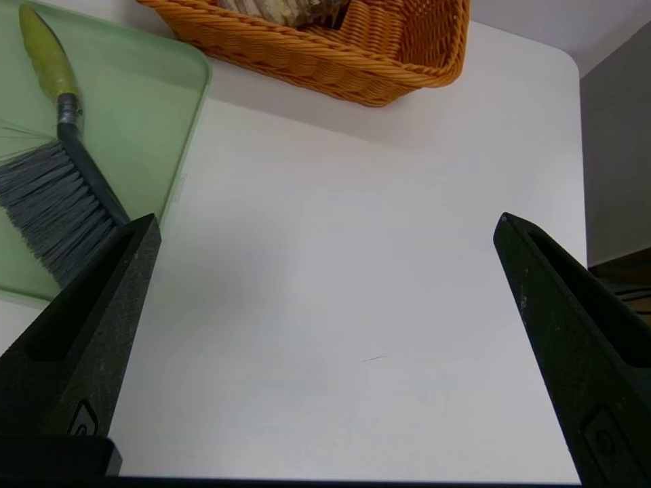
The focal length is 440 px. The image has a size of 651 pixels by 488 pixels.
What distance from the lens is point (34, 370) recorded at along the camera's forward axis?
6.6cm

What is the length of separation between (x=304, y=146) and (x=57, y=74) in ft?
0.729

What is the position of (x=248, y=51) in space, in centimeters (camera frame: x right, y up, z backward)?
(-7.2, 17.8, -40.2)

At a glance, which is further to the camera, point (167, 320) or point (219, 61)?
point (219, 61)

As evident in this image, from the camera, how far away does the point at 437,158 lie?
46.0 centimetres

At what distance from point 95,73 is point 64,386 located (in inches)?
16.16

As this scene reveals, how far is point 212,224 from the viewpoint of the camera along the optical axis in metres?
0.374

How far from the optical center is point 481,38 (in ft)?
1.762

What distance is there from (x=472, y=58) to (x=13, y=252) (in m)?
0.508

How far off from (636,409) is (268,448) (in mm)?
301

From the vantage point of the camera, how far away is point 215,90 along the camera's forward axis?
1.379 ft

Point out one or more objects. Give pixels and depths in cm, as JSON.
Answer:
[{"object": "brush", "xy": [54, 197], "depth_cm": 30.1}]

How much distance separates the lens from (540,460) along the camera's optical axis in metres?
0.379

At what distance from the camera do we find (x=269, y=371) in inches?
13.64

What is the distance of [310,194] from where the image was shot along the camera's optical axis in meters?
0.408

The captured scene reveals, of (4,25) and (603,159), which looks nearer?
(4,25)

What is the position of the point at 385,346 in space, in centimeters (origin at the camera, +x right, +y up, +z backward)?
(5.0, -8.7, -37.8)
